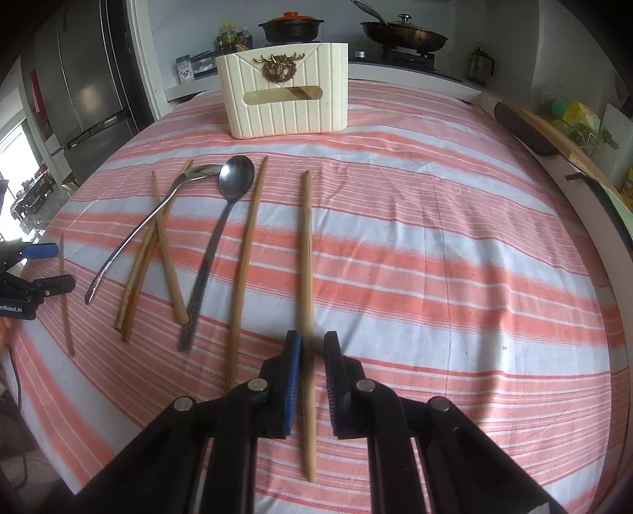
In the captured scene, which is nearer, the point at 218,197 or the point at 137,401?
the point at 137,401

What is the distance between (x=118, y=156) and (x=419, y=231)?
0.54 m

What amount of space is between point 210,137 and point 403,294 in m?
0.34

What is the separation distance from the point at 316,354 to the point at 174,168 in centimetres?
28.4

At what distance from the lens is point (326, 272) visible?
0.15 meters

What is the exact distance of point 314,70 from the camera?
20.5 cm

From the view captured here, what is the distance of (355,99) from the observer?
0.38m

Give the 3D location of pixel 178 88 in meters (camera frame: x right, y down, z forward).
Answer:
(-0.468, -0.647, 0.568)

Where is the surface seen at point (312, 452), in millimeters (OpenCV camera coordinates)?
(0, 85, 93)

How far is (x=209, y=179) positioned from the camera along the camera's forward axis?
0.742 feet

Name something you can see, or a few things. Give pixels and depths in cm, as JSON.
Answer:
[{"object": "curved shiny spoon", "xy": [173, 190], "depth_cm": 21.1}, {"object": "dark spoon", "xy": [237, 178], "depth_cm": 20.1}, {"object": "cream utensil box", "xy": [285, 103], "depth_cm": 24.1}]

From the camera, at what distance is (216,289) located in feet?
0.49

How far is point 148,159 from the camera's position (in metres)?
0.29

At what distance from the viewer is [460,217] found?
17.8 centimetres

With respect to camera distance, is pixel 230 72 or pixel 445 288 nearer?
pixel 445 288

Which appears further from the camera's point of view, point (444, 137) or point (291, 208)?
point (444, 137)

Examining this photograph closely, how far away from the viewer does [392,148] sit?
0.808 feet

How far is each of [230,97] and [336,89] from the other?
0.427 feet
